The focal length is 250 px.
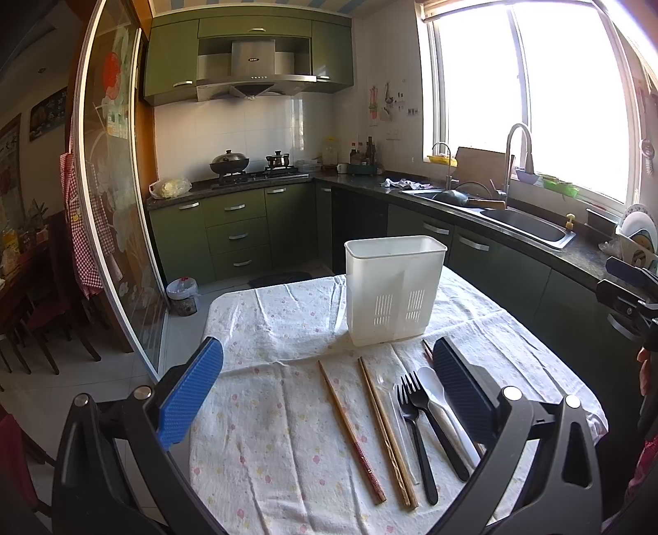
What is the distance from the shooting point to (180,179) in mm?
1579

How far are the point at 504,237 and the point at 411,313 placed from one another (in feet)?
1.762

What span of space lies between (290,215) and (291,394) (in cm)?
176.0

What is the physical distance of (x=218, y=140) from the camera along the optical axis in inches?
75.43

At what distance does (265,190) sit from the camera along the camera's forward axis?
5.828 ft

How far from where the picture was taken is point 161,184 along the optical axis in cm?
147.9

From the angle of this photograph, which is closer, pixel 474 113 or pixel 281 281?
pixel 474 113

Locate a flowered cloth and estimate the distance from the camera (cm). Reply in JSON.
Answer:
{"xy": [267, 432], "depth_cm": 25.6}

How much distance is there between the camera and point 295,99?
2048 mm

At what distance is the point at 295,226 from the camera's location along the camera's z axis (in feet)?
6.606

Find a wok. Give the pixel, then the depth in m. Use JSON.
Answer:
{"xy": [229, 163], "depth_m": 1.720}

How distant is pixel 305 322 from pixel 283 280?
160.6cm

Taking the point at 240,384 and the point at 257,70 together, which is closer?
the point at 240,384

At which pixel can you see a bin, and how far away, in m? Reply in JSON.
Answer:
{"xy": [183, 294], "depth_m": 1.571}

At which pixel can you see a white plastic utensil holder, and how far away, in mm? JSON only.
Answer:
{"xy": [394, 288], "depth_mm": 349}

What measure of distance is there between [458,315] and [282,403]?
1.198ft

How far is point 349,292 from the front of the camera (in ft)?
1.239

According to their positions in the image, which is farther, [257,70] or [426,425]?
[257,70]

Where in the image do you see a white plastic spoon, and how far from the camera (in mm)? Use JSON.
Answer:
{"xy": [436, 399], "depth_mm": 287}

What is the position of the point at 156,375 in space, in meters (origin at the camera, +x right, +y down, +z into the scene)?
(-0.879, 0.540, 1.001)

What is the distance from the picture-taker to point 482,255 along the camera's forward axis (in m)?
0.757

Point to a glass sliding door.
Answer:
(111, 185)

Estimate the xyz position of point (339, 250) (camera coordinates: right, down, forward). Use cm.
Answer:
(9.2, -13.6, 180.9)
